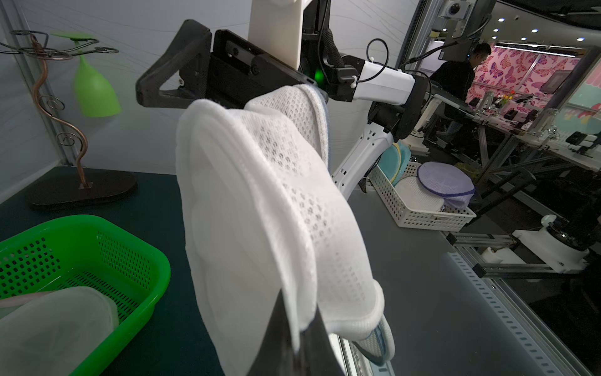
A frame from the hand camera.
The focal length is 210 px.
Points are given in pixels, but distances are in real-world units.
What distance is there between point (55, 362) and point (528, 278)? ~109 centimetres
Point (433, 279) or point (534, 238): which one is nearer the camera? point (433, 279)
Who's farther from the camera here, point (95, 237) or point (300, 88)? point (95, 237)
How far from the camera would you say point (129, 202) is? ~57 centimetres
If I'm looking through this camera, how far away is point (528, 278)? ~64 centimetres
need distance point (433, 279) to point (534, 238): ~48 centimetres
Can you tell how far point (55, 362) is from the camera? ~28 centimetres
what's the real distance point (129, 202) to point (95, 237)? ~19 centimetres
